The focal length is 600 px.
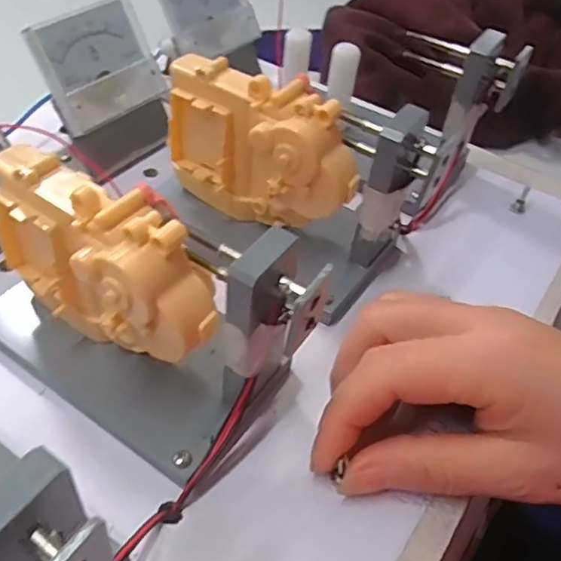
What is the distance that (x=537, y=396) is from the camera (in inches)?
7.89

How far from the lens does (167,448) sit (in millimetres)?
227

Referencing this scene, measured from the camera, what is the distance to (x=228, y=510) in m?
0.214

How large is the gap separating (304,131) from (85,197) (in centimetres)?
9.7

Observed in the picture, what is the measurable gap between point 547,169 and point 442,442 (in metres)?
0.361

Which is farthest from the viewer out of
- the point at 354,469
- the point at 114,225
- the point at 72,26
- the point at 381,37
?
the point at 381,37

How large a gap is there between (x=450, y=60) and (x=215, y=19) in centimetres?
15.1

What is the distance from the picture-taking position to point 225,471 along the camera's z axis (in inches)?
8.89

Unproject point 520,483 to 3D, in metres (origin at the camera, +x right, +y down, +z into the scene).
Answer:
(0.082, 0.069, 0.209)

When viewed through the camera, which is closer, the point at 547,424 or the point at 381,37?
the point at 547,424

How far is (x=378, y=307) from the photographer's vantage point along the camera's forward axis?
234 mm

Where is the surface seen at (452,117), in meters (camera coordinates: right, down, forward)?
(0.094, -0.089, 0.332)

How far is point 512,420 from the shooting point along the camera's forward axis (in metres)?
0.204

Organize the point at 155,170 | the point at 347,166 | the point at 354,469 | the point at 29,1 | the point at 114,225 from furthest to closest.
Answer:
1. the point at 29,1
2. the point at 155,170
3. the point at 347,166
4. the point at 354,469
5. the point at 114,225

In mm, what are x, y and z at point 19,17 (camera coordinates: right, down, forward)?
(-285, -288, 650)

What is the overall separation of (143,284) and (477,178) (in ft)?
0.817

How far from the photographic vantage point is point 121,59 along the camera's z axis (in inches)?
13.03

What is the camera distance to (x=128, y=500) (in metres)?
0.216

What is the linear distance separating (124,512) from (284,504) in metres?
0.057

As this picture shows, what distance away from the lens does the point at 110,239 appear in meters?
0.195

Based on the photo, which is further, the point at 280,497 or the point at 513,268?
the point at 513,268

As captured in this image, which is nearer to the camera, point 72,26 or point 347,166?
point 347,166
